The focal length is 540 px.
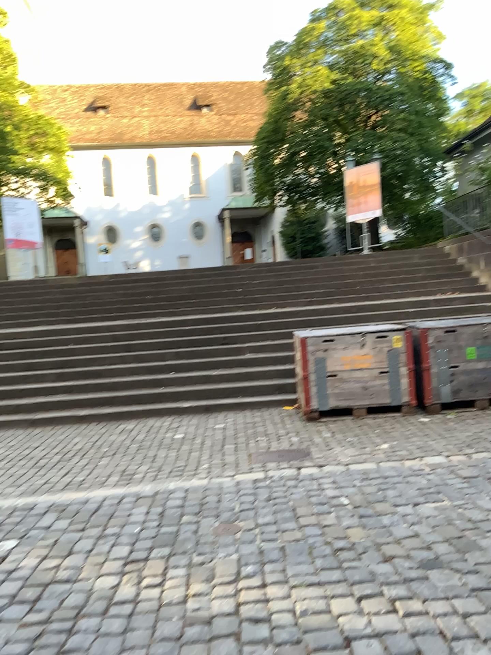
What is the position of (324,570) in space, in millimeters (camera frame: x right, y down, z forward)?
(410, 1276, 2777)

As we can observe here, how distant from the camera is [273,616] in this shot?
2.36 metres

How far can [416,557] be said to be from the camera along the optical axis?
282 cm

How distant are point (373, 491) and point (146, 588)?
1827mm

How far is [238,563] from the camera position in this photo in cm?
296

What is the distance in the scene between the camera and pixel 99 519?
3.78 meters

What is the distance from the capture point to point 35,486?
4.58m

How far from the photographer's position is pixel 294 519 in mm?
3527

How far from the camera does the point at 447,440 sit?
487cm

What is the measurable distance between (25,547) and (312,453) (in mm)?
2554

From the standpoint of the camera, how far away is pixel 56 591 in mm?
2799

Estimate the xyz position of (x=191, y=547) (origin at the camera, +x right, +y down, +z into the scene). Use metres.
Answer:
(-0.31, 1.34, 3.21)

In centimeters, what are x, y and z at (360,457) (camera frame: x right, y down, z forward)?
(100, 118, 468)

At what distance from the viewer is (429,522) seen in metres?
3.27
